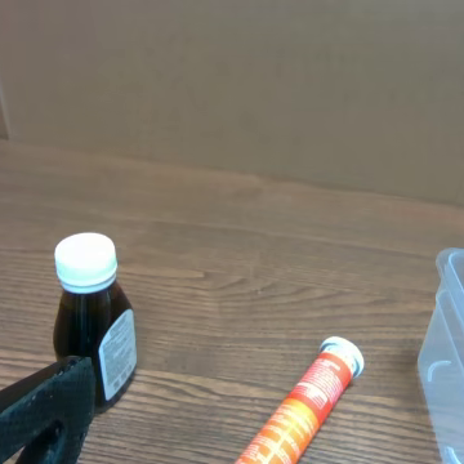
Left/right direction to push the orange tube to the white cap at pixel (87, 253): left.
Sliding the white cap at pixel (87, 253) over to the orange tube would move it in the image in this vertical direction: down.
